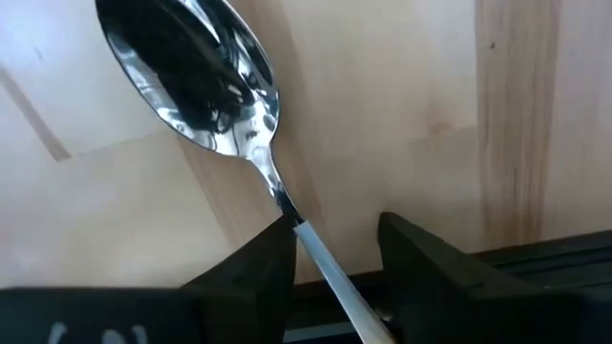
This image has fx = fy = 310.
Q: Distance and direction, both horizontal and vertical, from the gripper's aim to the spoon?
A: Left 43 millimeters, up 58 millimeters.
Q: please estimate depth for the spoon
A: Approximately 82 millimeters.
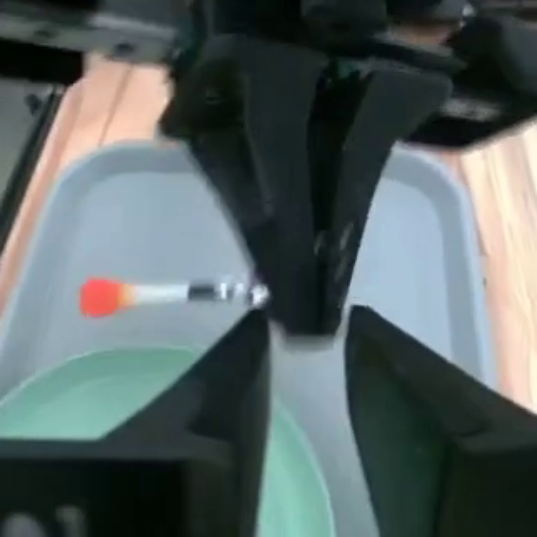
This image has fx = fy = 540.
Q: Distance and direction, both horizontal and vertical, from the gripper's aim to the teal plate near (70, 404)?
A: Left 139 millimeters, down 184 millimeters.
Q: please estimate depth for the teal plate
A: Approximately 372 millimeters.
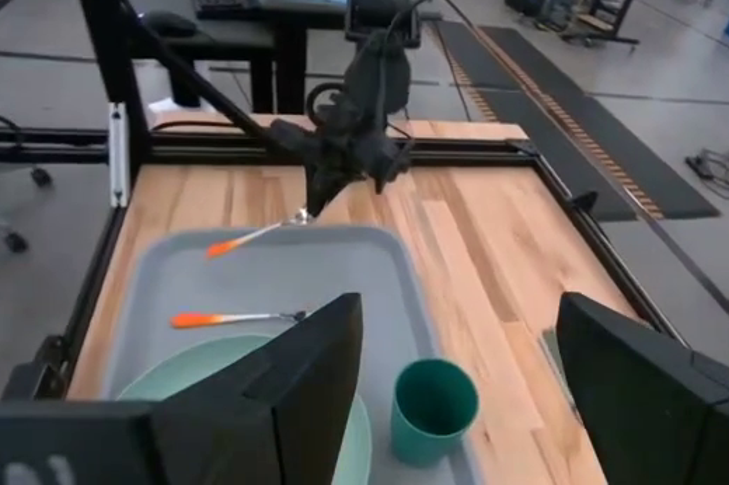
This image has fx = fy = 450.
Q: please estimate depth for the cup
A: Approximately 459 millimeters.
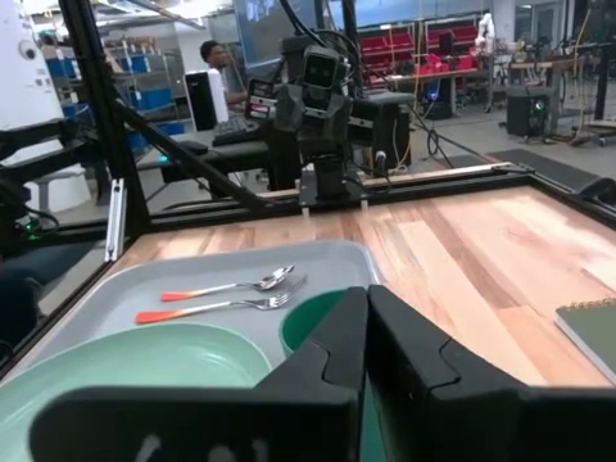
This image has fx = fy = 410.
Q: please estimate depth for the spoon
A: Approximately 551 millimeters.
